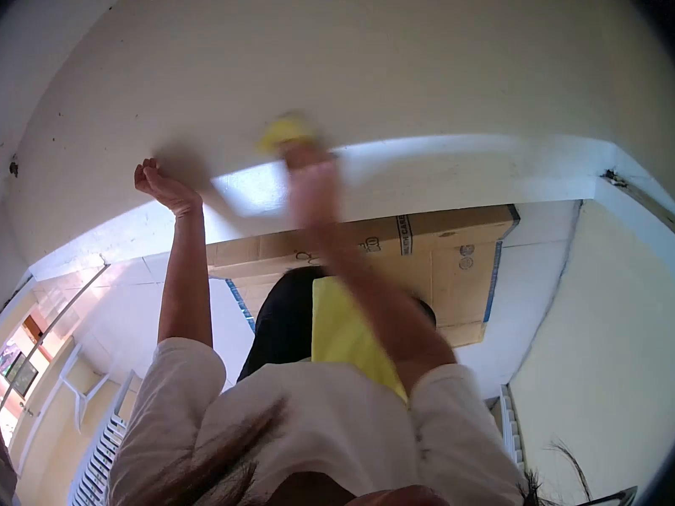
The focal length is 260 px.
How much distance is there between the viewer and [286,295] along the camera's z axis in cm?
51.9

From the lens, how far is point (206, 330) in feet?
1.072

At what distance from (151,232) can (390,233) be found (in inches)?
19.34

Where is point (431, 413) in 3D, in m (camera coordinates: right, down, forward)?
(0.091, 0.149, 0.198)

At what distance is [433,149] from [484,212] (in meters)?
0.146

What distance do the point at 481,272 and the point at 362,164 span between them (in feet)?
1.241

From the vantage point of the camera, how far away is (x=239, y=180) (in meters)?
0.378

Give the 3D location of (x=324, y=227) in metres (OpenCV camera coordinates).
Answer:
(-0.018, -0.036, 0.373)

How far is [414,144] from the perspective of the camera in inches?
13.07

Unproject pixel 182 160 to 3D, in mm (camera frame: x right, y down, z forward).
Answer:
(-270, -164, 378)

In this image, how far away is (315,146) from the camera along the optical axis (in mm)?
327

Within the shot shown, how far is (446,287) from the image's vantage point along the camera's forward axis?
559mm

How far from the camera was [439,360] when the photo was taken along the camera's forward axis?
0.276 meters

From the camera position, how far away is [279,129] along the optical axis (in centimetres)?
32.4

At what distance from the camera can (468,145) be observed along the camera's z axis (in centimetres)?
32.3
